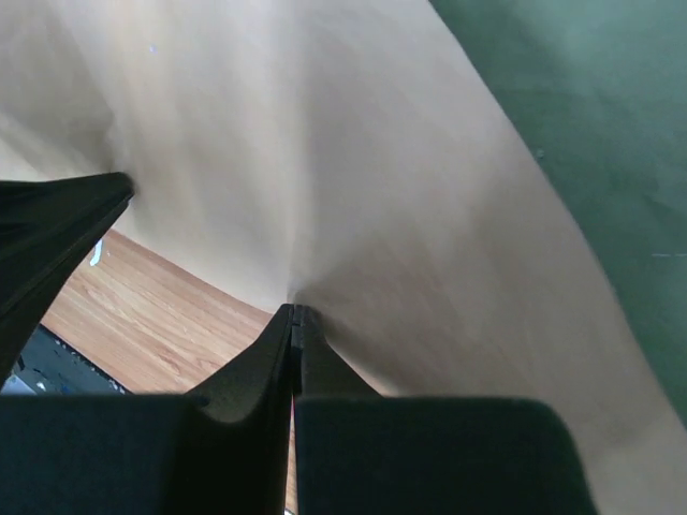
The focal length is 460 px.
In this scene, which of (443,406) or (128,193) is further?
(128,193)

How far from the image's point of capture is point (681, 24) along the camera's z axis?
0.233 feet

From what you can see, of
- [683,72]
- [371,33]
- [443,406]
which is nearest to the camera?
[443,406]

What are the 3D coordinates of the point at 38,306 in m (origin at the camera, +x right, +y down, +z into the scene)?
(-0.095, 0.015, 0.138)

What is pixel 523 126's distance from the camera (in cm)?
8.9

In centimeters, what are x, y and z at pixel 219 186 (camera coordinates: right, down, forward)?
(-4.0, -2.3, 14.4)

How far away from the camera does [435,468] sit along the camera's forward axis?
3.1cm

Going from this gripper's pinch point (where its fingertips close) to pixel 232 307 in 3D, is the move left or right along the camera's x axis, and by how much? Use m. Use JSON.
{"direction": "left", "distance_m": 0.028}

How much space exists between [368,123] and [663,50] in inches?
2.13

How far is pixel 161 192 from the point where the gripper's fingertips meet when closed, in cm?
6.9

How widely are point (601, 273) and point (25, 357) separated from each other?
0.456 meters

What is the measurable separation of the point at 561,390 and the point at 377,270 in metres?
0.052

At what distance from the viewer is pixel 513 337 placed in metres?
0.111

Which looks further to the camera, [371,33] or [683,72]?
[371,33]

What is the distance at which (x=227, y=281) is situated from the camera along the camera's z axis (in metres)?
0.168

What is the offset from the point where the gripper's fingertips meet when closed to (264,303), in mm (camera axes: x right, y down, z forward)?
(-13, -3, 12)

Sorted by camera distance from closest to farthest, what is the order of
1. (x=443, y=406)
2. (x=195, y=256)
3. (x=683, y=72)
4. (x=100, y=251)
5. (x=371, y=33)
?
(x=443, y=406)
(x=683, y=72)
(x=371, y=33)
(x=195, y=256)
(x=100, y=251)

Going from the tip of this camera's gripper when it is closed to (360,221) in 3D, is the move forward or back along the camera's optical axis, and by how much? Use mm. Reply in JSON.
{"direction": "back", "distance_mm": 29}

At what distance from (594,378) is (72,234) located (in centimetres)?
15.3

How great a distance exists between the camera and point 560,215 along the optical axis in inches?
3.63

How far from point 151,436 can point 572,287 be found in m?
0.090

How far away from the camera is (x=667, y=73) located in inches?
2.93

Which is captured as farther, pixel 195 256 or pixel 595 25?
pixel 195 256

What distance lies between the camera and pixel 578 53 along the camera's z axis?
7.9 cm

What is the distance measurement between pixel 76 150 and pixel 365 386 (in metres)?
0.168

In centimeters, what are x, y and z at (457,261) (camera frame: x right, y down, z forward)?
(2.6, 0.1, 10.9)

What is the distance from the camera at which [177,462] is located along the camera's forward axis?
33 millimetres
